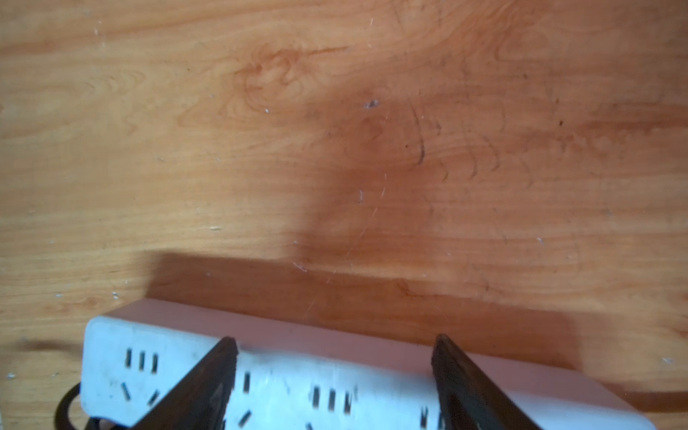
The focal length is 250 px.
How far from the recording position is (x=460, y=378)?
0.081m

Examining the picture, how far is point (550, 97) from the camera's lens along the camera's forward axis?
12.0 cm

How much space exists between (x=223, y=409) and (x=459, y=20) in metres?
0.185

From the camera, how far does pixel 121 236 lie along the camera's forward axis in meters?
0.135

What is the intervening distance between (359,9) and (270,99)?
0.063 m

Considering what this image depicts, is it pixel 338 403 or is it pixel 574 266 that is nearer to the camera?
pixel 338 403

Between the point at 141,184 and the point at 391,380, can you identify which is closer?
the point at 391,380

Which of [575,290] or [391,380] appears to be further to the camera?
[575,290]

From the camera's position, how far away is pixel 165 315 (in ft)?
0.381

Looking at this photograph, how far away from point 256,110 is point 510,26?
0.434 ft

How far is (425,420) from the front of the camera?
3.70 inches

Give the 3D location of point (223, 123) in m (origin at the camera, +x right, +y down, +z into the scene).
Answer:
(-0.066, -0.046, 0.131)

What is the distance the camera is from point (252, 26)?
129mm

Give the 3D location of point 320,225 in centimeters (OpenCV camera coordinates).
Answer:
(-1.3, 0.5, 12.8)

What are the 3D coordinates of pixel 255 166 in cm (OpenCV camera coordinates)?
(-4.8, -2.4, 13.0)

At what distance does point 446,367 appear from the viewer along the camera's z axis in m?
0.090

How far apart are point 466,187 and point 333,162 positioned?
6.7 cm

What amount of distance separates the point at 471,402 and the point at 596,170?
116 millimetres

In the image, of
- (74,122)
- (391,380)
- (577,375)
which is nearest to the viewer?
(391,380)

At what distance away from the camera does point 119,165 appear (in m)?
0.135

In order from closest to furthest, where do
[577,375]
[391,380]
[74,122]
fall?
[391,380] < [577,375] < [74,122]

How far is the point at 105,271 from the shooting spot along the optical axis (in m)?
0.136

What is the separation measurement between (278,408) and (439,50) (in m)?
0.168
